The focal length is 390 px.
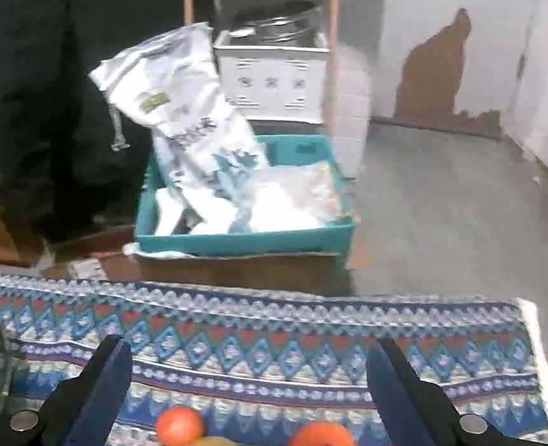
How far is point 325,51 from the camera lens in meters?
0.698

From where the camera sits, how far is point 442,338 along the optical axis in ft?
1.409

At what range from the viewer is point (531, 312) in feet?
1.460

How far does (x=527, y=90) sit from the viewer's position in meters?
1.434

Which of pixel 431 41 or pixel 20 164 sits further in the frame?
pixel 431 41

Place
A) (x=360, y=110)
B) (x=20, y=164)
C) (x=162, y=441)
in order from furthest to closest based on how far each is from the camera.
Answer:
1. (x=360, y=110)
2. (x=20, y=164)
3. (x=162, y=441)

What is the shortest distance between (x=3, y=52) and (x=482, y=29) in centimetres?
165.8

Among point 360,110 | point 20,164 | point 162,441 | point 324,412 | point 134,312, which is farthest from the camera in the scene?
point 360,110

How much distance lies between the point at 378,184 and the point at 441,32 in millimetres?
735

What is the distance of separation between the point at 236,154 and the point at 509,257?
914 mm

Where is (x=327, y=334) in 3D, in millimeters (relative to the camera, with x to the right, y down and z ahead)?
(62, 126, 433)

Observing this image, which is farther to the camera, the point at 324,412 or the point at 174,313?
the point at 174,313

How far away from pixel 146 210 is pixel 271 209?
0.687ft

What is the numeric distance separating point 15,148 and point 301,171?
0.491 metres

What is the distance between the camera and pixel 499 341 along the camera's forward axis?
41.3cm

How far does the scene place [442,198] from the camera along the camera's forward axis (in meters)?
1.277

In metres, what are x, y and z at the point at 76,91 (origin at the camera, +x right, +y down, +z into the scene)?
(-0.343, -0.237, 0.605)

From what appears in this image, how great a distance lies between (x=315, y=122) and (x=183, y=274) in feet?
1.365

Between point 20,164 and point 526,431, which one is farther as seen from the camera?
point 20,164

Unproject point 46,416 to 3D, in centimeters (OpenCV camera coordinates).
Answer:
(-4.9, 4.2, 6.8)

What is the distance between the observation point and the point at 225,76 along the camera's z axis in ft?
2.434

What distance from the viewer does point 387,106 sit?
5.351 feet

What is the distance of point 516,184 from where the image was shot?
1.382 meters
